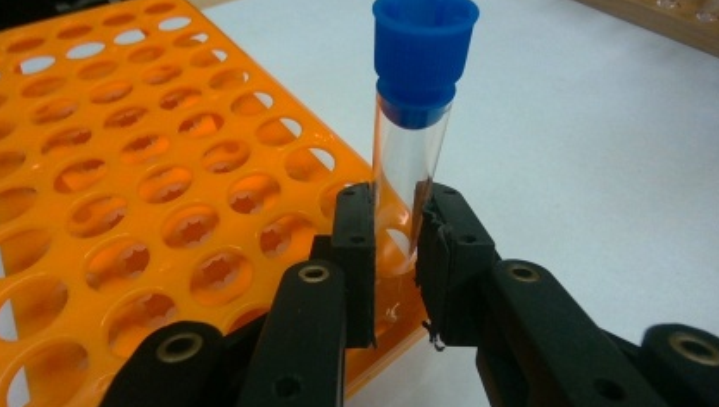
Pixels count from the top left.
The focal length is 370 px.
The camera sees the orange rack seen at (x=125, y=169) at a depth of 0.133 meters.
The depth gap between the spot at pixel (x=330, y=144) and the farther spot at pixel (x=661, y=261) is 0.024 meters.
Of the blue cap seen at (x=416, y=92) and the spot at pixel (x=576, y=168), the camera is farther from the spot at pixel (x=576, y=168).
